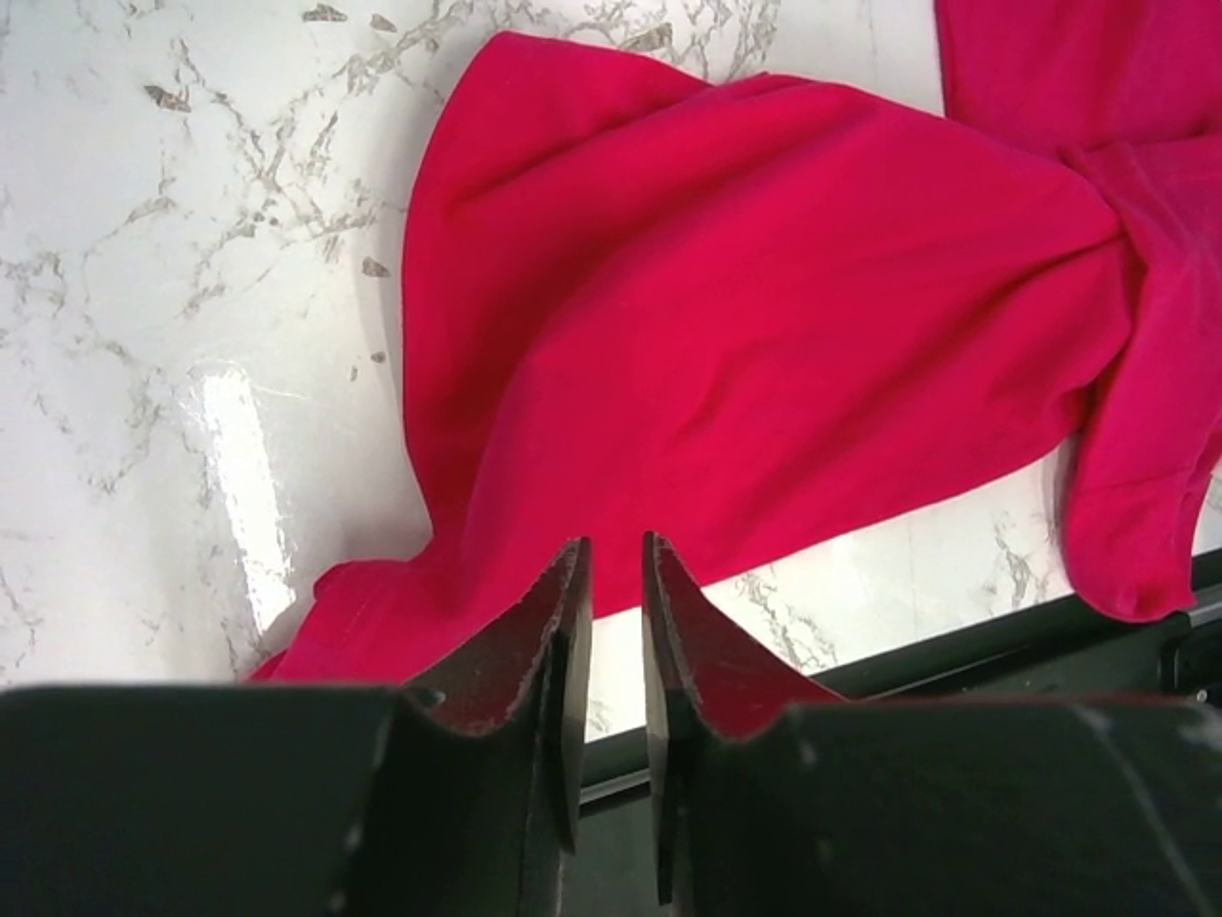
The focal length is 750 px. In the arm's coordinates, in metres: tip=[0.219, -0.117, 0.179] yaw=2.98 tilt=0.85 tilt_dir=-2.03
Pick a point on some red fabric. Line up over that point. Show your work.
Red fabric: at (757, 316)
Where the gripper would land: (506, 490)
Offset right in the image ≈ 0.113 m
Offset up in the image ≈ 0.067 m
Image right, in the arm's axes = (cos(yaw), sin(yaw)) = (cos(2.98), sin(2.98)) = (-0.987, 0.161)
Image up, in the arm's axes = (-sin(yaw), cos(yaw)) = (-0.161, -0.987)
Move = offset right · image right + offset up · image up = 0.113 · (-0.987, 0.161) + 0.067 · (-0.161, -0.987) = (-0.122, -0.048) m
Target = tip + move = (0.219, -0.117) + (-0.122, -0.048) = (0.097, -0.165) m
Distance to move = √((-0.122)² + (-0.048)²) = 0.131 m
Lined up already (within 0.02 m)? 0.131 ≥ 0.02, so no
